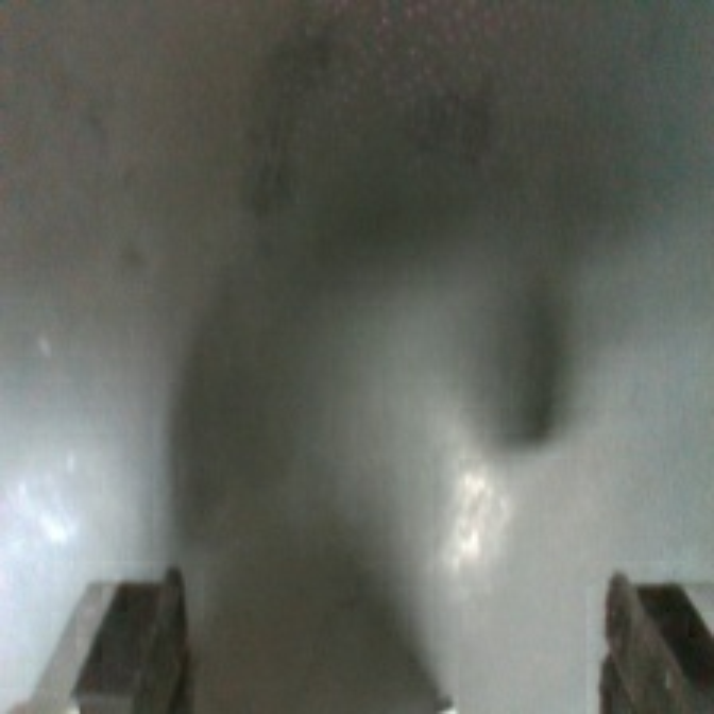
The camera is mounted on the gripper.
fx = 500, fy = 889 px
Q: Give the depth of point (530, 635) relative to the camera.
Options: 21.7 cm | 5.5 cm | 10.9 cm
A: 10.9 cm
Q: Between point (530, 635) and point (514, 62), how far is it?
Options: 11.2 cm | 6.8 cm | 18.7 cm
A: 6.8 cm
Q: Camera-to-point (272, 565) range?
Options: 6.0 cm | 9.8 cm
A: 9.8 cm
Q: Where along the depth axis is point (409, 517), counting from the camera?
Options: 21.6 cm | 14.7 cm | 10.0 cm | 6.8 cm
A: 10.0 cm
